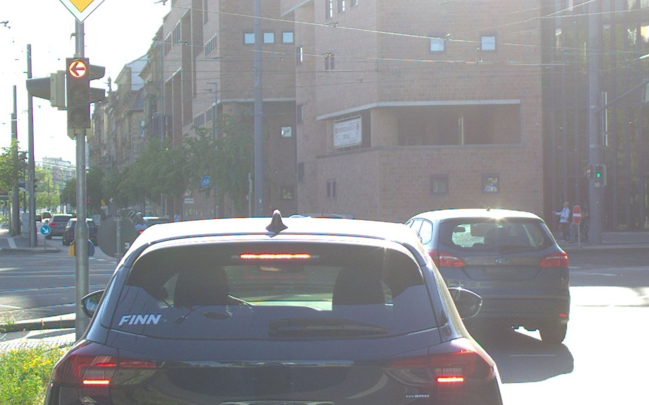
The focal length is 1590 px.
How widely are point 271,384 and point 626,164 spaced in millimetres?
69167

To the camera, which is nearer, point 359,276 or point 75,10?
point 359,276

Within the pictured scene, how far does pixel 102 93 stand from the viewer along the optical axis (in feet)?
59.1

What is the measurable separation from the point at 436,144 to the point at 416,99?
89.9 inches

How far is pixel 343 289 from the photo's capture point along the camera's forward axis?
216 inches

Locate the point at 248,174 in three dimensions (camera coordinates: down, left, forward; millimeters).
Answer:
(-1363, 3727, 78044)

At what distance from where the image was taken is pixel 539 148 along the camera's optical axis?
7434 centimetres

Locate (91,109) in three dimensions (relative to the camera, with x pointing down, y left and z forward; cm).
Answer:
(-105, 264, 1805)

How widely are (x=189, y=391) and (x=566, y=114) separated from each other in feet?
231

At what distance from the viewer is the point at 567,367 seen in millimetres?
14839

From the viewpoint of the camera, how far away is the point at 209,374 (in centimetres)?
534

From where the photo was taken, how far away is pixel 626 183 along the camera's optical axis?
7303cm

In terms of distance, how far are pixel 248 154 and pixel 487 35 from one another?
13291mm

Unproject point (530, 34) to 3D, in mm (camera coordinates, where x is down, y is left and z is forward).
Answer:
(-7851, -9649, 74299)

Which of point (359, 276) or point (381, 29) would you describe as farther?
point (381, 29)

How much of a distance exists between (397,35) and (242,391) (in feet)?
230

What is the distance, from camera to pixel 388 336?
5.39 meters

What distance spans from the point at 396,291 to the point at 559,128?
7013 cm

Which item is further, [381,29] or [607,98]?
[381,29]

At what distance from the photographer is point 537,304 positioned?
52.3ft

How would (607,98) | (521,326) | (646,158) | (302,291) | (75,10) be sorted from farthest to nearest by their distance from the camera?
(646,158) > (607,98) > (75,10) > (521,326) > (302,291)

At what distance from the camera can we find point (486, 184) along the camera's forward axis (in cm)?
7447

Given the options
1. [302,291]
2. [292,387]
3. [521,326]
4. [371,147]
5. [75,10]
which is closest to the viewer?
[292,387]
